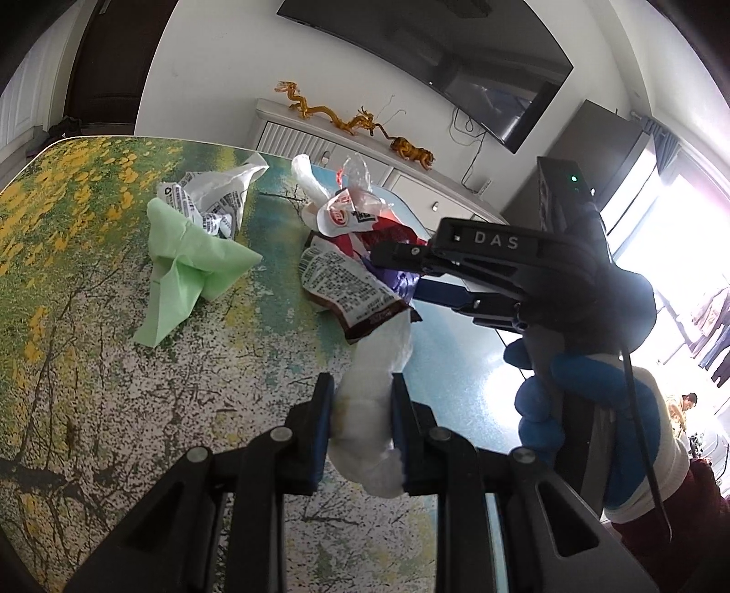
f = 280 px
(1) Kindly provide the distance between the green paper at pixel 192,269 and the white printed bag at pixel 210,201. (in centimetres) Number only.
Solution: 6.6
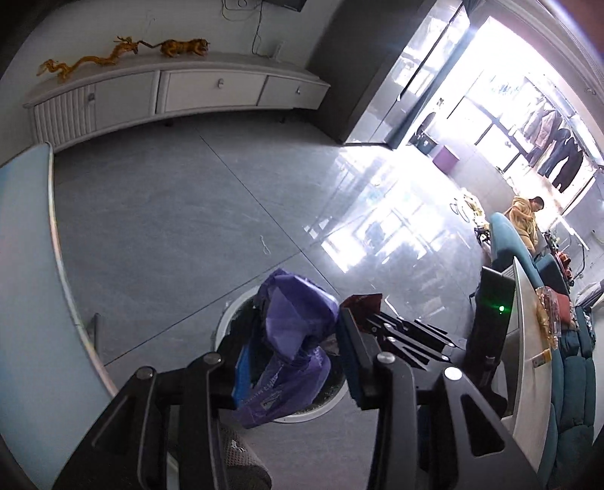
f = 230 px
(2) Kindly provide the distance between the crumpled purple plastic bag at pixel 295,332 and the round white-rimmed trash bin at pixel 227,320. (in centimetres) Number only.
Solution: 27.2
